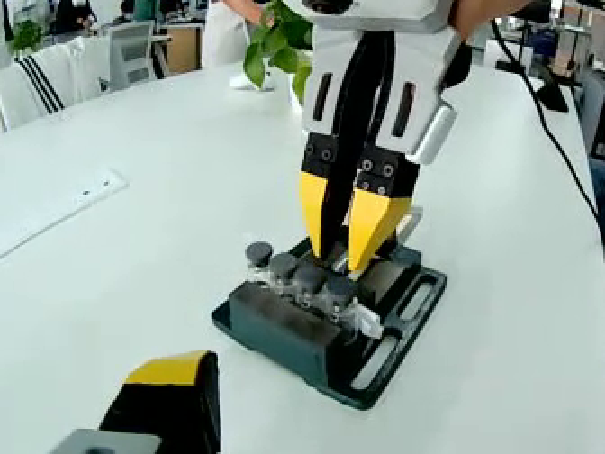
Seen from the camera, the vise near column 362, row 345 lies at a depth of 9.7in.
From where the picture was taken, pixel column 514, row 271 is about 12.6in away.
In this image, the depth of pixel column 371, row 161 is roughly 7.1in.
Depth-wise, pixel column 247, row 278 exceeds pixel column 602, row 451 by 7.0in.
The distance separating pixel column 514, row 271 and the vise near column 362, row 345 is roughly 7.1in.
